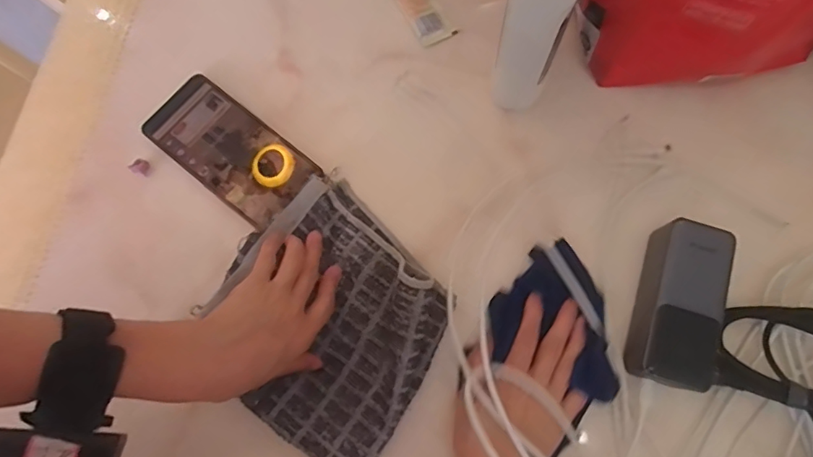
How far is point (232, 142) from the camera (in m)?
0.45
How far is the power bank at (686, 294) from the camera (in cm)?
40.7
